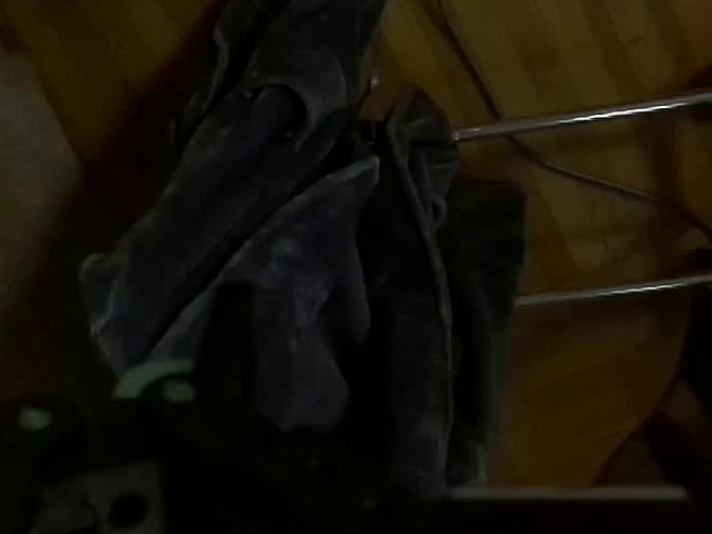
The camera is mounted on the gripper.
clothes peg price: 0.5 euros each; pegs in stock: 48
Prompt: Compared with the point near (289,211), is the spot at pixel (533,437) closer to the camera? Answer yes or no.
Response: No

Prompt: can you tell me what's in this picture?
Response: a dimly lit view of dark, crumpled fabric lying on a wooden surface, with two shiny metal rods and a thin cord to the right and dark gripper parts along the bottom.

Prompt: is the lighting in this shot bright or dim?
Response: it's pretty dim.

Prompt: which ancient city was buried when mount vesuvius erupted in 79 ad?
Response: pompeii was buried by that eruption, along with nearby towns like herculaneum.

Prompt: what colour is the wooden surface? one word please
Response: brown

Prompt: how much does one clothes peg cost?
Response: 0.5 euros

